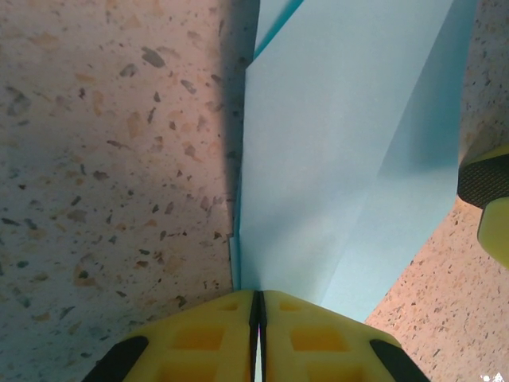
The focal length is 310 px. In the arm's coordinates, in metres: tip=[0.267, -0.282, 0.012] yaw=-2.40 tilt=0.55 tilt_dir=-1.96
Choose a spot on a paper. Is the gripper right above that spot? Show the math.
Paper: pixel (351, 158)
Going straight down, the gripper lands at: (254, 300)
Error right in the image: about 0.033 m
Error up in the image: about 0.042 m
Image right, in the arm's axes = (cos(yaw), sin(yaw)) = (cos(-2.40), sin(-2.40)) = (-0.737, -0.675)
Image up, in the arm's axes = (-sin(yaw), cos(yaw)) = (0.675, -0.737)
Move = error right * image right + error up * image up = 0.033 * (-0.737, -0.675) + 0.042 * (0.675, -0.737) = (0.004, -0.053) m
Goal = tip + move = (0.267, -0.282) + (0.004, -0.053) = (0.271, -0.335) m
Length of the move = sqrt(0.004^2 + (-0.053)^2) = 0.053 m
Lined up (within 0.02 m)? 0.053 >= 0.02, so no
